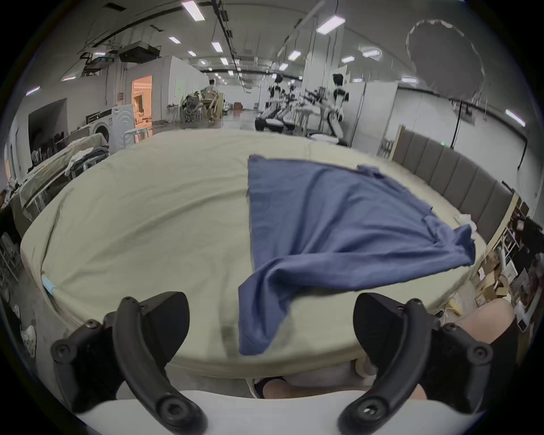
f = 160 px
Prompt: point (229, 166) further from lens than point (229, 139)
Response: No

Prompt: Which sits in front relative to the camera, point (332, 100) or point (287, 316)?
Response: Point (287, 316)

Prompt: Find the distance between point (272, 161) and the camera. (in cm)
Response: Roughly 44.6 cm

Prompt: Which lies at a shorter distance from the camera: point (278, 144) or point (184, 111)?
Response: Point (278, 144)

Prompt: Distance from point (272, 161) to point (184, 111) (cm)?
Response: Roughly 672.4 cm

